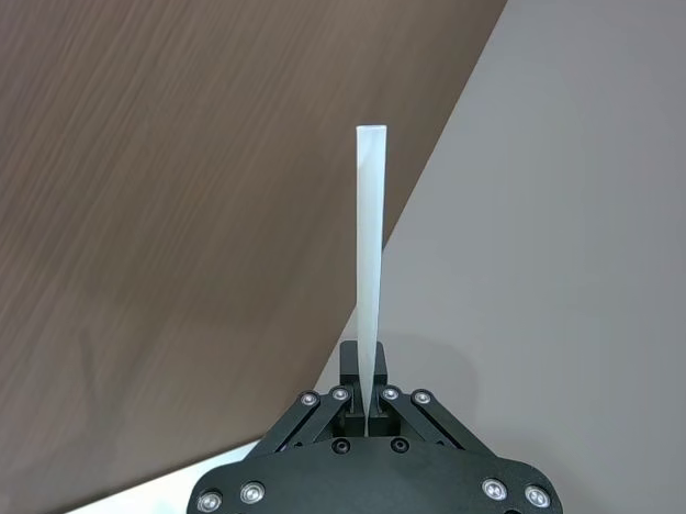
[request] Kindly provide the distance between the surface at (143, 298) and the straw near (370, 279). I need it in m.
[reply] 0.259m
[request] Verify: the straw near (370, 279) has smaller depth from the camera than the surface at (143, 298). Answer yes or no.
[reply] yes
[request] Tell me the distance between the camera and the surface at (103, 21). I need it in m.
[reply] 0.228m
